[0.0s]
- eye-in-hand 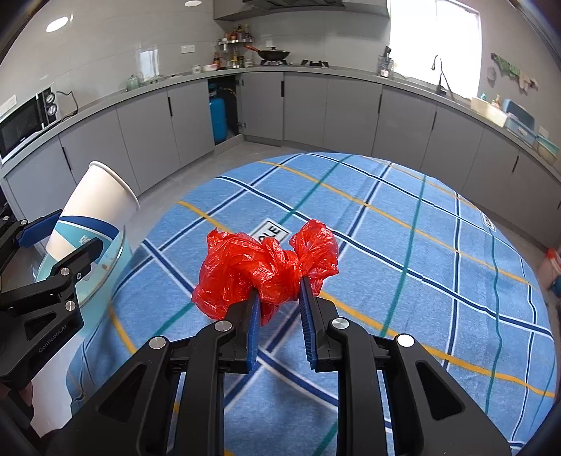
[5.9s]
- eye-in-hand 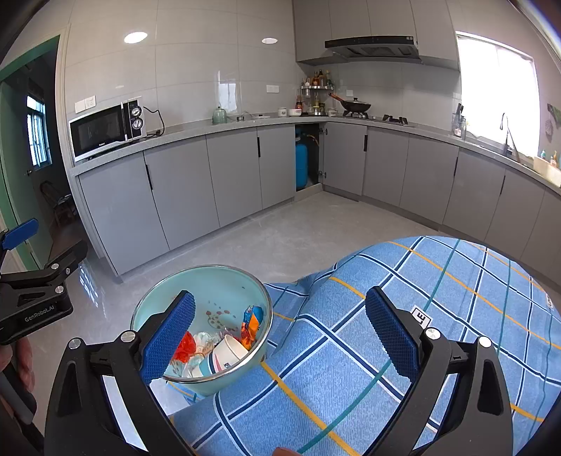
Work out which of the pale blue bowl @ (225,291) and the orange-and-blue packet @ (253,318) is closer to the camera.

the orange-and-blue packet

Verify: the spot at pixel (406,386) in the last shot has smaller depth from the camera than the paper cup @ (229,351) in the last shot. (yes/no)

yes

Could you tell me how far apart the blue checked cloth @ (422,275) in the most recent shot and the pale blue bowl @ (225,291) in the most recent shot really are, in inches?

14 inches

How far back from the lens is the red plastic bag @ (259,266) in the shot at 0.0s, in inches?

It's 4 inches away.

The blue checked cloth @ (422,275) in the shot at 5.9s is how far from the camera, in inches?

Somewhere near 12 inches.

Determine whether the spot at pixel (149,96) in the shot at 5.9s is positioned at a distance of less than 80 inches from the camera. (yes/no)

yes

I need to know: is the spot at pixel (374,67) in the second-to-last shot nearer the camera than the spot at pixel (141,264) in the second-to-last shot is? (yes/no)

no

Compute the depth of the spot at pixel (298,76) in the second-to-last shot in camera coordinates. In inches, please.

Close to 58 inches.

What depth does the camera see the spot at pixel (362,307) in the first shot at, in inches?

Approximately 7 inches.

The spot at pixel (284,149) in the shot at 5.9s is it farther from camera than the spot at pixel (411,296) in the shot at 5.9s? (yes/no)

yes

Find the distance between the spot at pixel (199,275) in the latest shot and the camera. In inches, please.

Depth: 15 inches.

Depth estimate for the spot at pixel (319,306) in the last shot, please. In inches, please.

Its depth is about 11 inches.

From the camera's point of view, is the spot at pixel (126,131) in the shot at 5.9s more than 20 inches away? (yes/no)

yes

